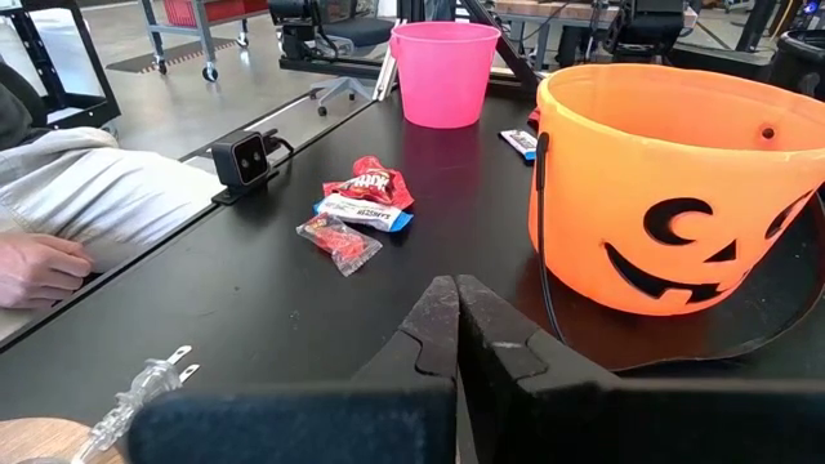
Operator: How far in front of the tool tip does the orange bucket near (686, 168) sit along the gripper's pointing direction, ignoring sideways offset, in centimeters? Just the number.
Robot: 10.9
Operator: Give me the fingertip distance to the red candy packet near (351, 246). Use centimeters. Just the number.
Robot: 23.6
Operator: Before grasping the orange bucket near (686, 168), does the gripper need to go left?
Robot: no
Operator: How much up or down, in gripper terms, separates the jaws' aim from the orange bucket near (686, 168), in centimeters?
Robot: up 1.2
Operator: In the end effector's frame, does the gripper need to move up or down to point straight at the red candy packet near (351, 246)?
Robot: down
